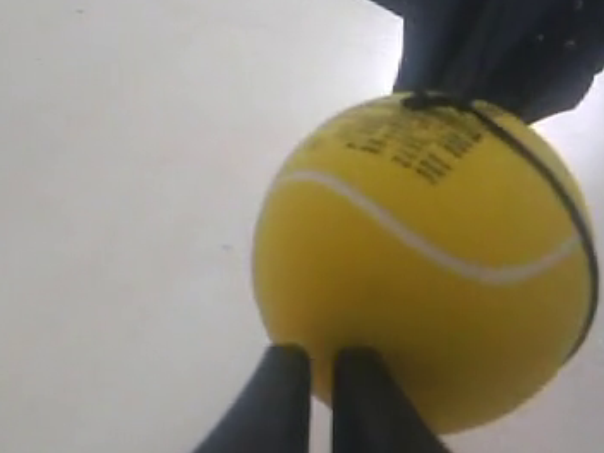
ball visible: True
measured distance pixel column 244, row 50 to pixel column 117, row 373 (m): 0.308
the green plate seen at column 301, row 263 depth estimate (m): Not in this picture
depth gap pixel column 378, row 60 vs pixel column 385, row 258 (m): 0.473
